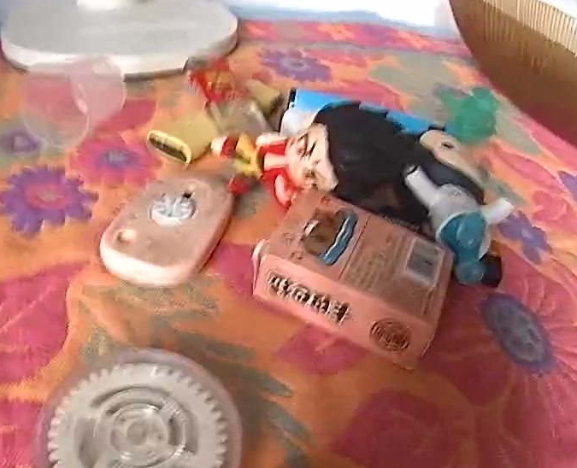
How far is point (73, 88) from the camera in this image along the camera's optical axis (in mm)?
205

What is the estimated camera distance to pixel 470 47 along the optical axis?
36.6 cm

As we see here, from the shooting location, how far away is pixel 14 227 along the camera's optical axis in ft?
0.557

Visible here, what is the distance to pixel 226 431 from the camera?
0.114 meters

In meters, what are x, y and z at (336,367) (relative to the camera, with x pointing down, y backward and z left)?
(0.038, -0.150, -0.015)

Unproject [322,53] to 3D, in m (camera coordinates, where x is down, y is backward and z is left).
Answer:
(-0.128, -0.359, -0.030)

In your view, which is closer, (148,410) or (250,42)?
(148,410)

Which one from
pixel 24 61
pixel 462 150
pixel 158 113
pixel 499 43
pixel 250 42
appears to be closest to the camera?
pixel 462 150

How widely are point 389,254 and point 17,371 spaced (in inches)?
4.58

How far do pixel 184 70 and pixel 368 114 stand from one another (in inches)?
6.09

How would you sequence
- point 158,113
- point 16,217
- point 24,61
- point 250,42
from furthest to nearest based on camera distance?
1. point 250,42
2. point 24,61
3. point 158,113
4. point 16,217

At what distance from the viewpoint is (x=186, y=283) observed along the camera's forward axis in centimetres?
16.5

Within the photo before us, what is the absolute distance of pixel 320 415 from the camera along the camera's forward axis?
5.38 inches

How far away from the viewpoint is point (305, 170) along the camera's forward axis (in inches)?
6.97

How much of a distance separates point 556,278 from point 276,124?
14.7 cm

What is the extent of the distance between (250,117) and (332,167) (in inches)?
2.54

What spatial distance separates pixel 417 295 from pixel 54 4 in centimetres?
32.9

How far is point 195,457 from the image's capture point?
10.7cm

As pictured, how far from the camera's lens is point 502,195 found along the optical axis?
0.848 ft

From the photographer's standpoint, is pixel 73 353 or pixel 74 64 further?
pixel 74 64

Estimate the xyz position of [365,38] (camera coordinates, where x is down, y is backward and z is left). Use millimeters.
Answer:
(-156, -401, -68)

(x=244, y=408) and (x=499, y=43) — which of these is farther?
(x=499, y=43)

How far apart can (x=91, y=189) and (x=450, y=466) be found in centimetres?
15.9
